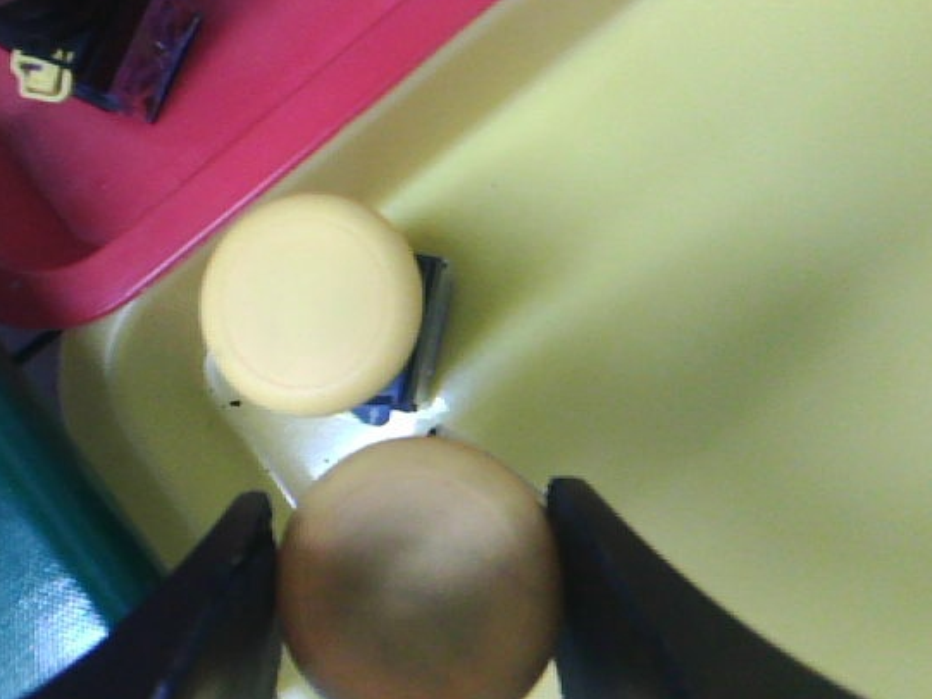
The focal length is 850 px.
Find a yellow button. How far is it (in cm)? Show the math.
Location: (310, 286)
Endpoints: (200, 303), (421, 303)
Apparent span = 421 - 200 = 221 px
Actual span ~ 3.8 cm
Distance = focal length * actual span / apparent span = 850 * 3.8 / 221 = 14.6 cm
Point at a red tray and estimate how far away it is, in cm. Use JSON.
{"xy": [61, 205], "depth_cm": 23.1}
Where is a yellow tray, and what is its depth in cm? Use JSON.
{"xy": [677, 166], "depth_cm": 21.2}
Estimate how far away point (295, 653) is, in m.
0.103
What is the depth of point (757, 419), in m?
0.204
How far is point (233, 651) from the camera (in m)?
0.087
